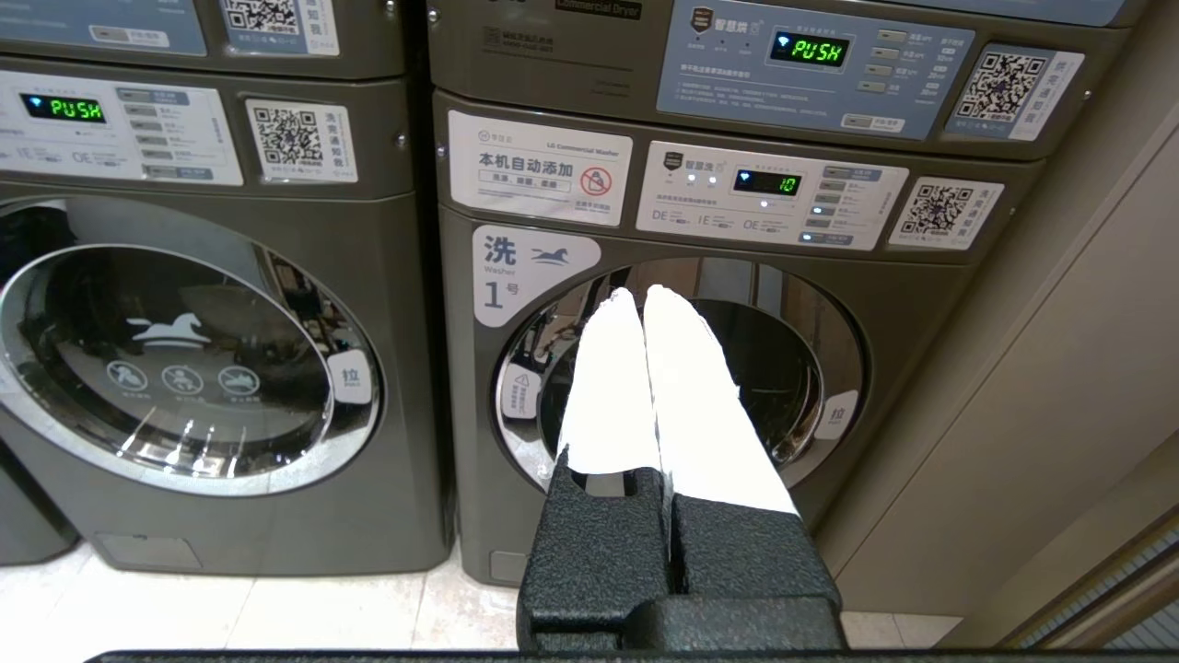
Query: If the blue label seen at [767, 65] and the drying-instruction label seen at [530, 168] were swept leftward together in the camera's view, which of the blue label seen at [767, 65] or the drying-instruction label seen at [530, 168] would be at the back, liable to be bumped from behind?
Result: The blue label
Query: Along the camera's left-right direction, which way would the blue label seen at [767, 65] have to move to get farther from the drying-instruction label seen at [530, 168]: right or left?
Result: Right
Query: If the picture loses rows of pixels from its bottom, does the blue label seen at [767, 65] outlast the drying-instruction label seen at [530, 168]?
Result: Yes
